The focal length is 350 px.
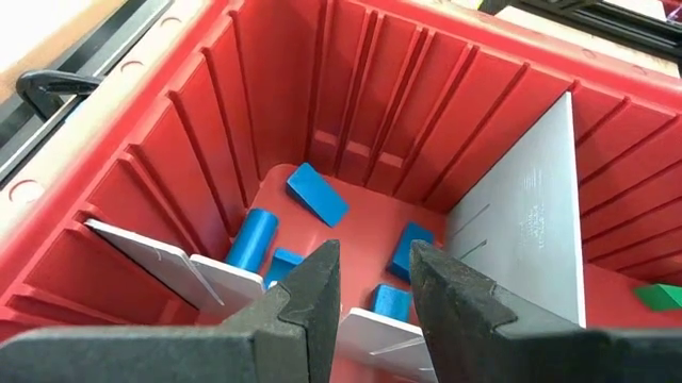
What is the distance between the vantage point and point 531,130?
0.788 ft

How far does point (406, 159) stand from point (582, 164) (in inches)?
5.31

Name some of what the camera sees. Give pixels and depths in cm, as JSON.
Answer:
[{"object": "grey divider", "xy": [529, 202], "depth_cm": 21.4}]

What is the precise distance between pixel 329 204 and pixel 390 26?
185 mm

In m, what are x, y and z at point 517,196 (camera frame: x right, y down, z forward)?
(0.117, 0.001, 0.232)

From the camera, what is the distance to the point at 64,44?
37.4 cm

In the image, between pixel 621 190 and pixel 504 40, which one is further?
pixel 621 190

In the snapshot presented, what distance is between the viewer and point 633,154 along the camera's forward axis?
23.6cm

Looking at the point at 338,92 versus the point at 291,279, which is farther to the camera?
the point at 338,92

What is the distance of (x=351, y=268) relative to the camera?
13.10 inches

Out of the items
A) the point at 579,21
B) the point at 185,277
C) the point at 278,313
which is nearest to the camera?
the point at 278,313

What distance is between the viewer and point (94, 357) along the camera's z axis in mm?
35

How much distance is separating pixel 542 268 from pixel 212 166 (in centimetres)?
20.4

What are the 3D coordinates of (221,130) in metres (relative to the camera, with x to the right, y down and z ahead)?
(-0.080, -0.042, 0.223)

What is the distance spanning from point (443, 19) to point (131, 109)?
6.86 inches

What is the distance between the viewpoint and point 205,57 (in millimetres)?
176

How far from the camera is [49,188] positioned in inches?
4.75

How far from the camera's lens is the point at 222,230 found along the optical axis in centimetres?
28.4
